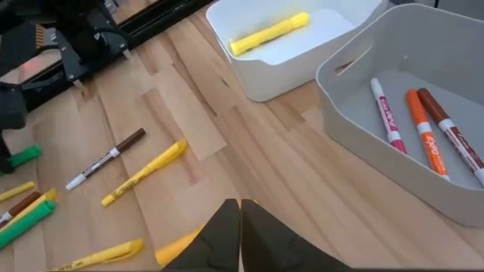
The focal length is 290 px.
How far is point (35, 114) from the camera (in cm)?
53.5
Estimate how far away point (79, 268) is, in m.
0.339
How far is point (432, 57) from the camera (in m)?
0.304
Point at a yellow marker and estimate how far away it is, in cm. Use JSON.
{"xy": [175, 151], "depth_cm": 37.7}
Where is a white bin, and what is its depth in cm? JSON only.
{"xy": [274, 68], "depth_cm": 33.4}
